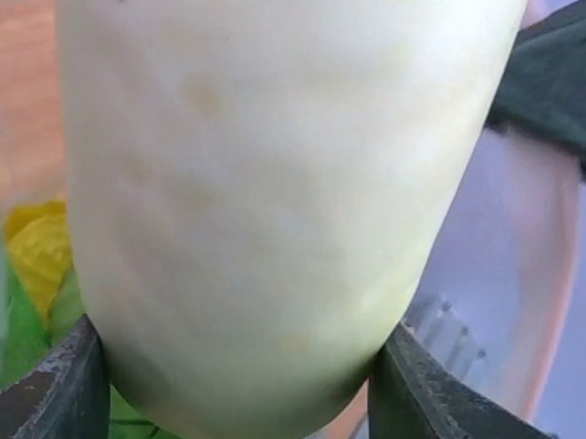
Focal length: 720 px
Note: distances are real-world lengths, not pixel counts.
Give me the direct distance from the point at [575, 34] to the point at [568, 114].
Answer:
0.014 metres.
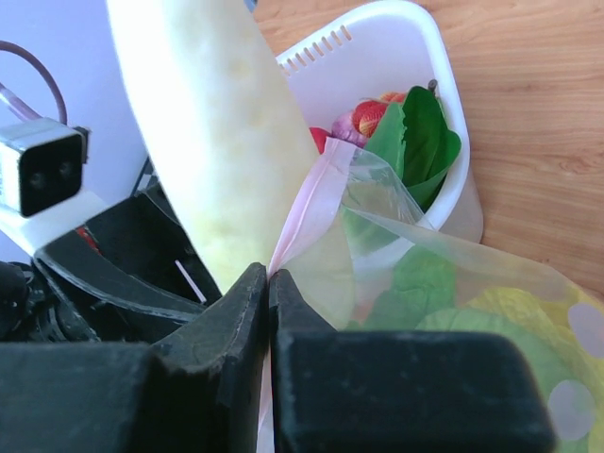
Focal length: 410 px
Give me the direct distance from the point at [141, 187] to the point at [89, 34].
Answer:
0.295 metres.
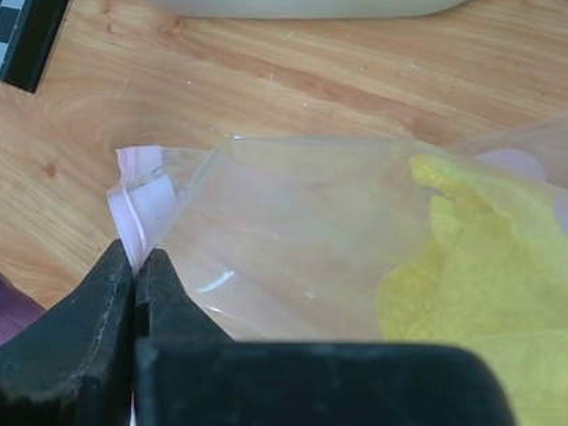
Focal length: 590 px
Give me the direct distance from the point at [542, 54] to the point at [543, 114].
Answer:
0.035 metres.
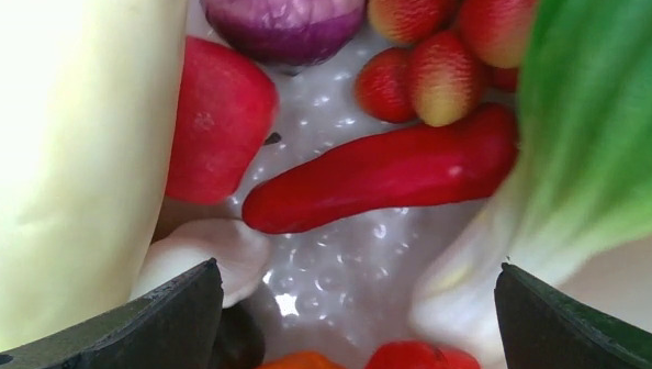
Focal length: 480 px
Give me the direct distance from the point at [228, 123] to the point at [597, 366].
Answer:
0.162 metres.
